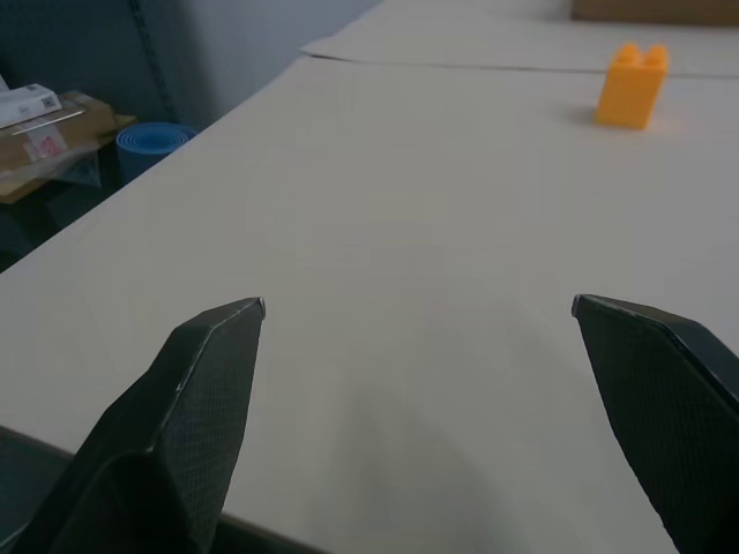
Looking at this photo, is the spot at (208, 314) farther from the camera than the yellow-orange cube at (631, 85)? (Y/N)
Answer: N
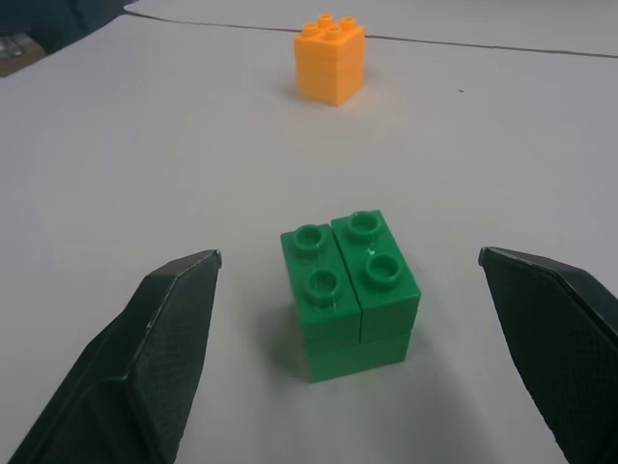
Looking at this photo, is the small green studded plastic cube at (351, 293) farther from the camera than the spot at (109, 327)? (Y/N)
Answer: Y
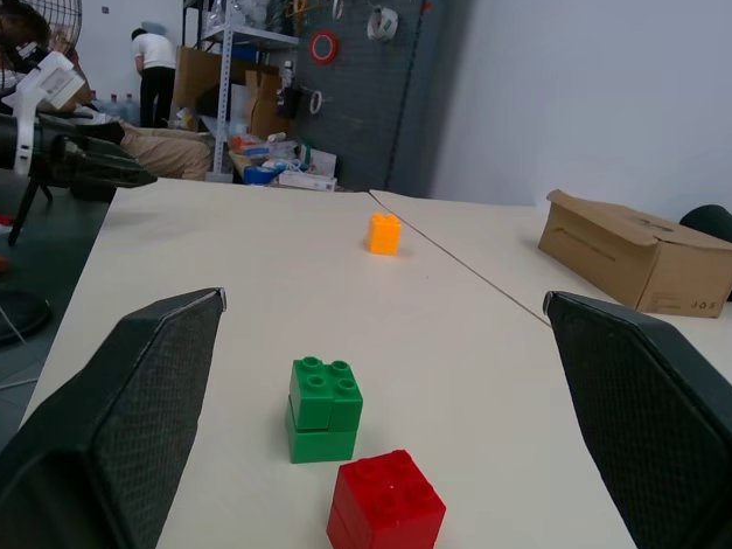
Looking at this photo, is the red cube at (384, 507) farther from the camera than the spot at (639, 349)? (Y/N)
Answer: Y
